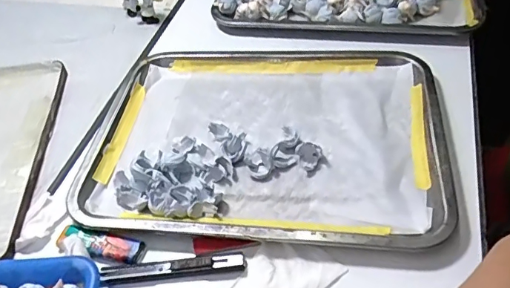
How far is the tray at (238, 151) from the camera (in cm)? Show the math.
Edge pixels: (68, 191), (455, 191)
Physical size across the line of sight ≈ 39.5 cm
Size in the image = 455 - 68 = 387 px
Focal length ≈ 470 px
Distance = focal length * physical size / size in the image = 470 * 39.5 / 387 = 48.0 cm
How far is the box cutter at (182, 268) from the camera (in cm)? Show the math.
Edge pixels: (100, 276), (244, 260)
Physical size across the line of sight ≈ 12.2 cm
Size in the image = sqrt((244 - 100)^2 + (276 - 260)^2) = 145 px
Distance = focal length * physical size / size in the image = 470 * 12.2 / 145 = 39.5 cm
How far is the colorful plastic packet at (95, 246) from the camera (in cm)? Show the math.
Edge pixels: (58, 236), (141, 256)
Physical size across the line of sight ≈ 7.5 cm
Size in the image = sqrt((141 - 58)^2 + (256 - 236)^2) = 85 px
Distance = focal length * physical size / size in the image = 470 * 7.5 / 85 = 41.5 cm
